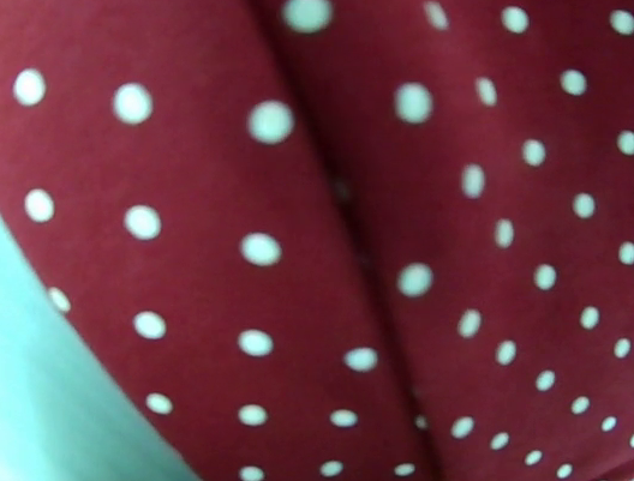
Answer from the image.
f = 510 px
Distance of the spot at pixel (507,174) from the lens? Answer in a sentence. The estimated depth of the spot at pixel (507,174) from the camera is 6.6 cm.
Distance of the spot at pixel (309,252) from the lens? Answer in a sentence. The estimated depth of the spot at pixel (309,252) from the camera is 6.5 cm.
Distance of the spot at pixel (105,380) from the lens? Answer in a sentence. The estimated depth of the spot at pixel (105,380) from the camera is 7.2 cm.
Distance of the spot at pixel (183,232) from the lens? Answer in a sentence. The estimated depth of the spot at pixel (183,232) from the camera is 6.2 cm.
